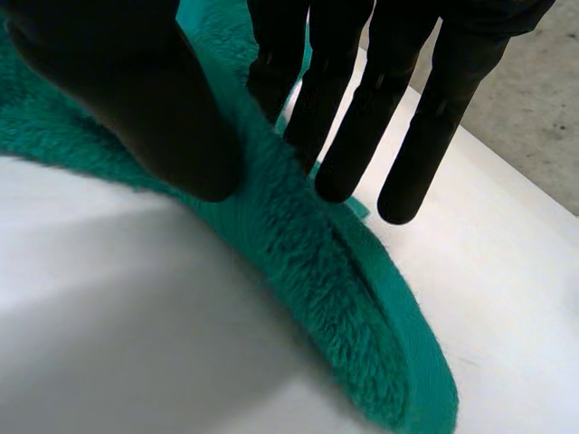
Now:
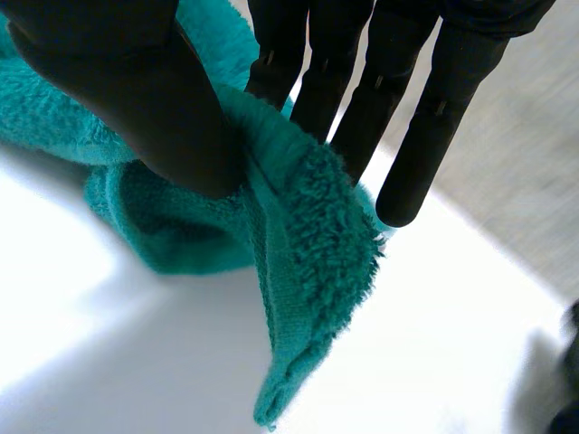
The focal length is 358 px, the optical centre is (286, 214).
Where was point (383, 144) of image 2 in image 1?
[514, 168]
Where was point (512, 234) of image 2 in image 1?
out of view
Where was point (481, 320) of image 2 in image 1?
out of view
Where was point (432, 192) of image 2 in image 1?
[576, 221]
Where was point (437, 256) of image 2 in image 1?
out of view
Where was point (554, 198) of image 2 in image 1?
out of view
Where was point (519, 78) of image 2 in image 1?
out of view
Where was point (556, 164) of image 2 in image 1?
out of view
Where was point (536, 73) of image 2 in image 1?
out of view
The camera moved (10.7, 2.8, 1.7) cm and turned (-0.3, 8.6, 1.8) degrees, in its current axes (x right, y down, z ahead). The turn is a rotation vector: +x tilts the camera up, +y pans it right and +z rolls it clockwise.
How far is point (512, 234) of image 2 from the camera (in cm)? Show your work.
In image 1: out of view, so can't triangulate
Depth by eye ≈ 50.1 cm
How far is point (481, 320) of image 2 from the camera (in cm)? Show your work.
In image 1: out of view, so can't triangulate
Depth by eye ≈ 28.7 cm
